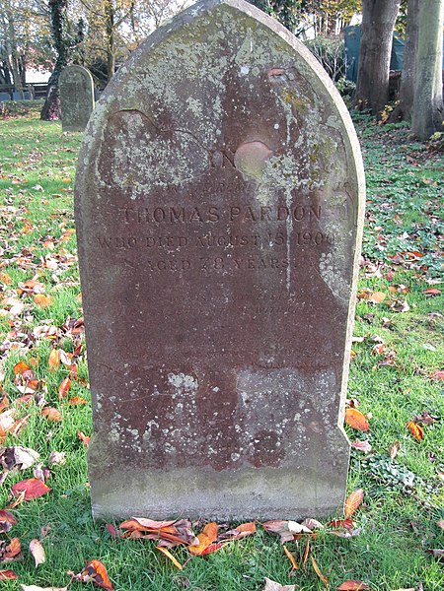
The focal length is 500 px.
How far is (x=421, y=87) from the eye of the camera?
11570 mm

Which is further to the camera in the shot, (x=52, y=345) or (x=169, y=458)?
(x=52, y=345)

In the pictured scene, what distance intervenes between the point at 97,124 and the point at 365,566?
220cm

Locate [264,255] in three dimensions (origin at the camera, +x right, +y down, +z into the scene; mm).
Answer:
(184, -172, 2158)

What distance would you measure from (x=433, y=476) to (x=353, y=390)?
848mm

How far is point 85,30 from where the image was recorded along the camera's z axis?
2894cm

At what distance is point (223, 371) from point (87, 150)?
114 centimetres

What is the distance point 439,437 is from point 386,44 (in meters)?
16.5

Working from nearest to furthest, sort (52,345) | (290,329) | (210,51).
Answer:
(210,51) < (290,329) < (52,345)

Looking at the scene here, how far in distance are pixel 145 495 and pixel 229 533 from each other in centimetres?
46

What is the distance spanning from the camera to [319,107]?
1945 millimetres

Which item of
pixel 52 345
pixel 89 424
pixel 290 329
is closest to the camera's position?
pixel 290 329

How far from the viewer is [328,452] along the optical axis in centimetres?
246

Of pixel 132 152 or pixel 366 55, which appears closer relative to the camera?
pixel 132 152

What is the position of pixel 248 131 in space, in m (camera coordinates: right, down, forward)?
(0.10, -0.65, 1.99)

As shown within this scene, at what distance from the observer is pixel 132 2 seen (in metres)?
25.5

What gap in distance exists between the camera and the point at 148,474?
2.50 metres

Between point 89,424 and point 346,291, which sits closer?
point 346,291

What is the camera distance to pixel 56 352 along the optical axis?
3.70m

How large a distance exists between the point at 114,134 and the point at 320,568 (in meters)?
2.04

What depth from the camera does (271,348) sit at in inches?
91.0

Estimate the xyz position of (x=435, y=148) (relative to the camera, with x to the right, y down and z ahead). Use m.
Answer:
(4.78, -3.30, 11.26)

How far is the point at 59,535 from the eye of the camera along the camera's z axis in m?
2.40
